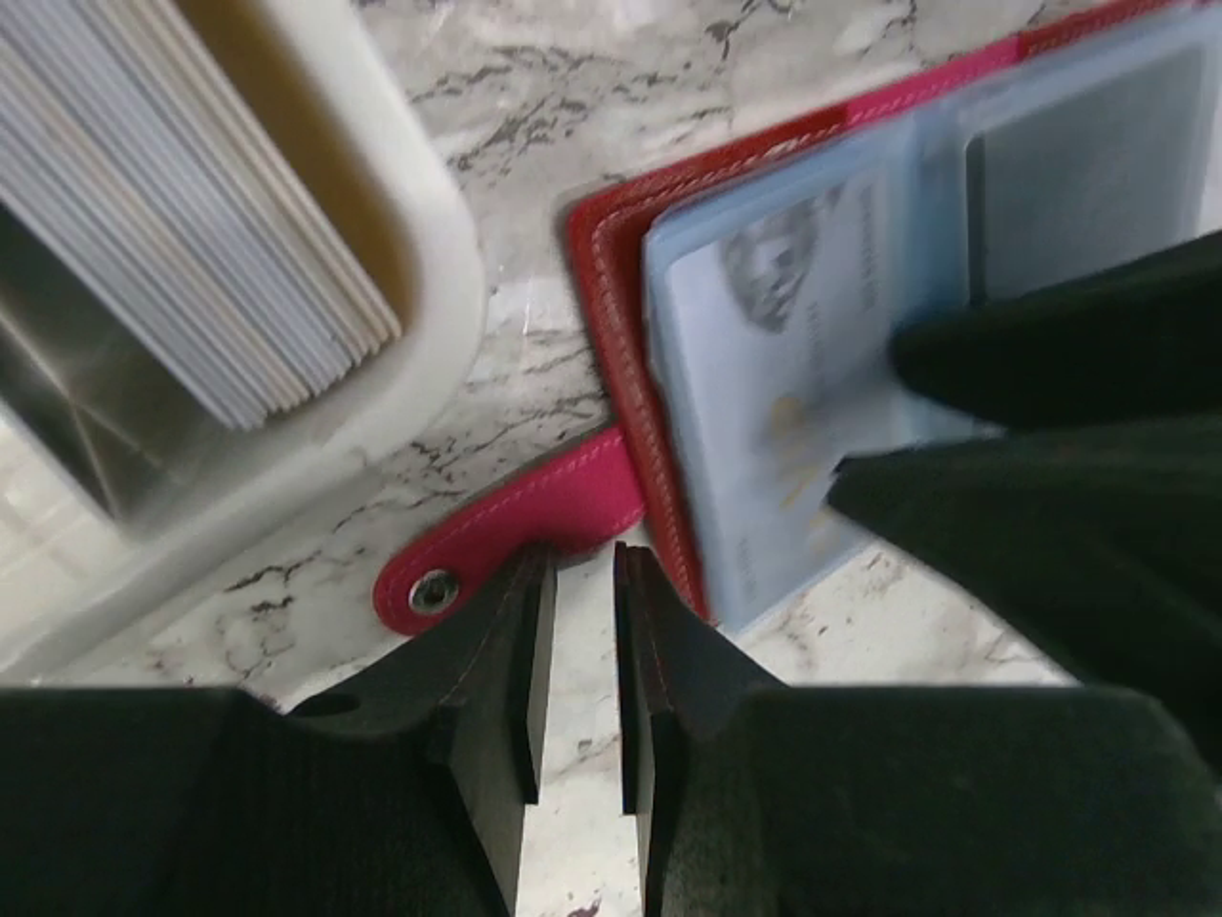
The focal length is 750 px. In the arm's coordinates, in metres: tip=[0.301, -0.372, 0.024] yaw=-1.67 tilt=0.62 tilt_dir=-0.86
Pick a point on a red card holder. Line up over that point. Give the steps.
Red card holder: at (575, 501)
Spot straight below the gripper: (575, 552)
Offset right in the image ≈ 0.000 m
Offset up in the image ≈ 0.012 m
Image right, in the arm's axes = (cos(yaw), sin(yaw)) = (cos(-1.67), sin(-1.67)) = (-0.099, -0.995)
Image up, in the arm's axes = (-sin(yaw), cos(yaw)) = (0.995, -0.099)
Move = offset right · image right + offset up · image up = 0.000 · (-0.099, -0.995) + 0.012 · (0.995, -0.099) = (0.012, -0.001) m
Goal = tip + move = (0.301, -0.372) + (0.012, -0.001) = (0.313, -0.373) m
Length of the move = √(0.012² + (-0.001)²) = 0.012 m
Lined up to begin with (within 0.02 m)? 0.012 < 0.02, so yes
